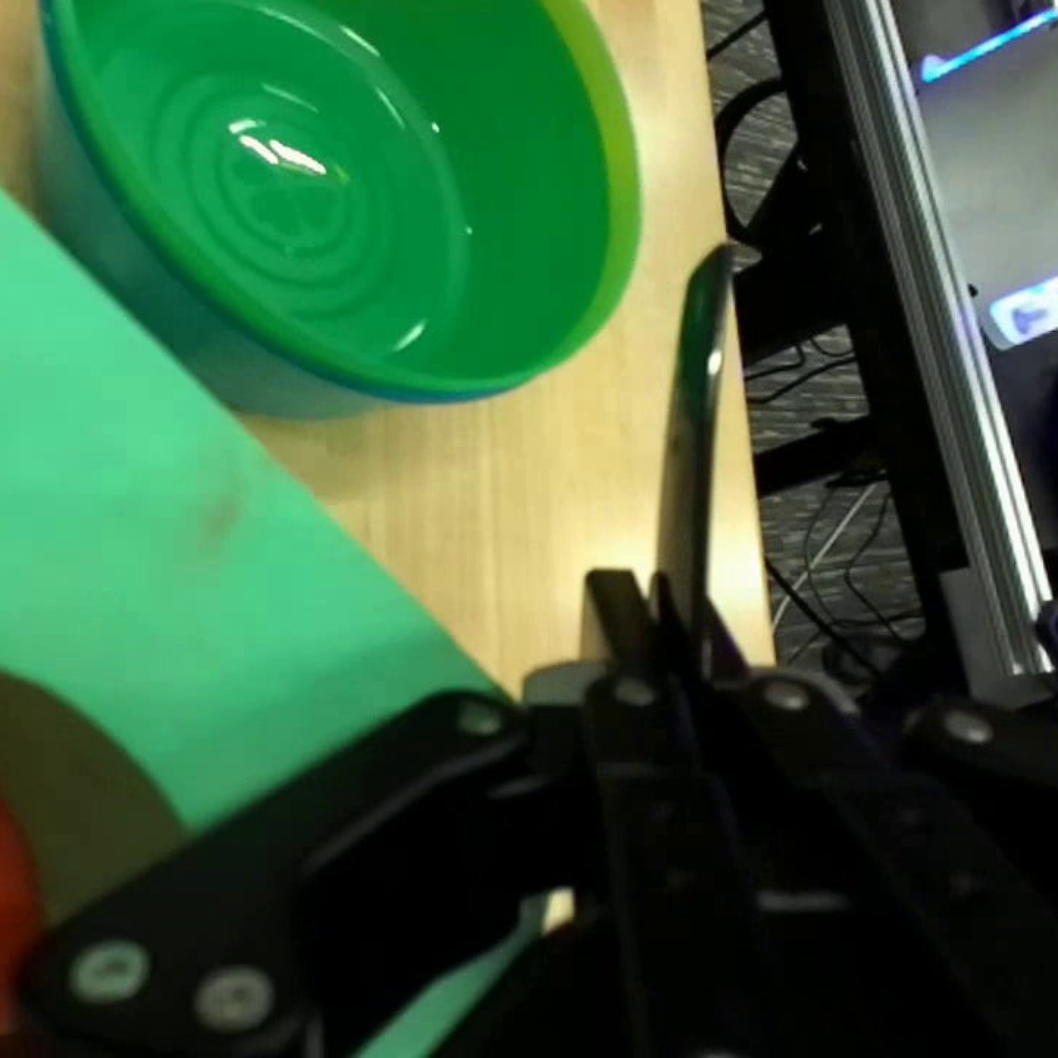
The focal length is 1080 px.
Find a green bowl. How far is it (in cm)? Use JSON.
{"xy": [341, 166], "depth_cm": 24.1}
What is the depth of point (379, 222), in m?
0.243
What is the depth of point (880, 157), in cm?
60.5
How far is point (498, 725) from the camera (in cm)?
11.7
